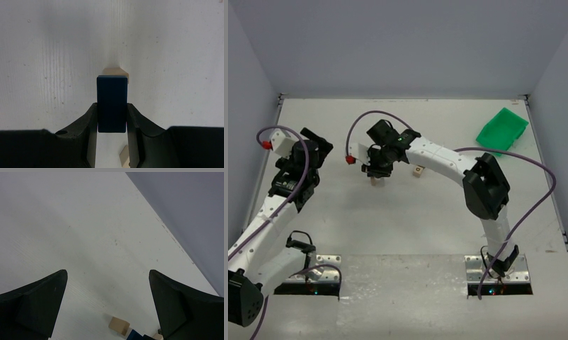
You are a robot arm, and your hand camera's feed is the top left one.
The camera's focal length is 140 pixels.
The real width of the dark blue block at column 112, row 91 is roughly 0.029 m.
The maximum extent of the dark blue block at column 112, row 91 is roughly 0.058 m.
The depth at the tan block at column 117, row 71 is 0.218 m.
